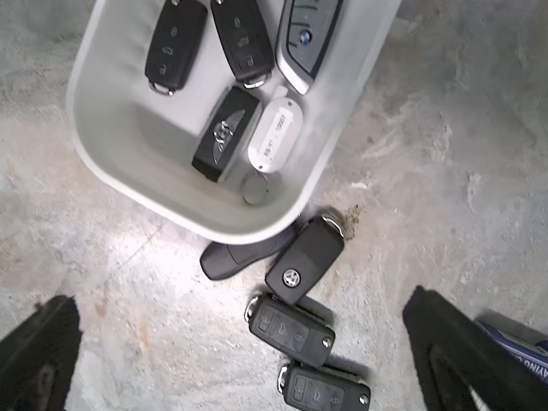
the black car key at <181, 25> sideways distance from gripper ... 47 mm left
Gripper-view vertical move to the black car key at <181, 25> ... Up
